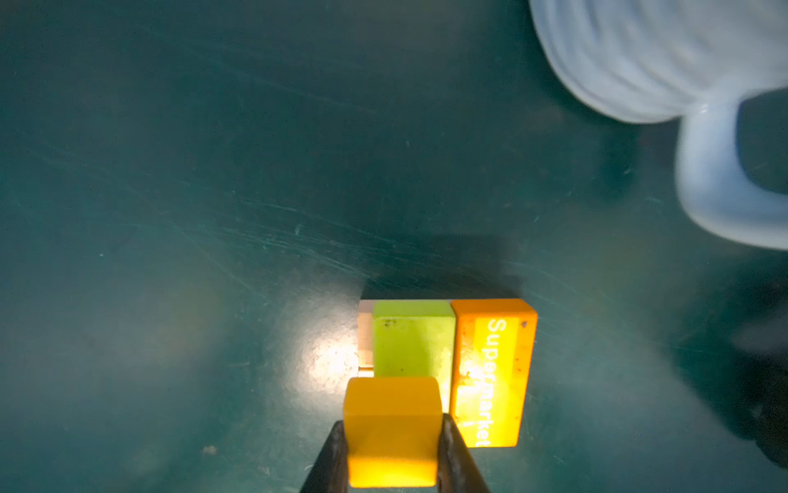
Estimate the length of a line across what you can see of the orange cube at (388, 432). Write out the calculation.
True size ≈ 3.0 cm
Opposite edges: (344, 433), (441, 431)
Size in pixels = √((441 − 344)² + (433 − 431)²) = 97 px
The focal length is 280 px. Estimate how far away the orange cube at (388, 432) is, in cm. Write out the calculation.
Depth = focal length × true size ÷ size in pixels = 280 × 3.0 ÷ 97 = 8.7 cm
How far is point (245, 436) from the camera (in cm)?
15.0
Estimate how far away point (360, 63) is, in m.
0.101
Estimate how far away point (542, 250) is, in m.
0.121
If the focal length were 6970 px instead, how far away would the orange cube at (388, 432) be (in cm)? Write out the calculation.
Depth = focal length × true size ÷ size in pixels = 6970 × 3.0 ÷ 97 = 215.6 cm
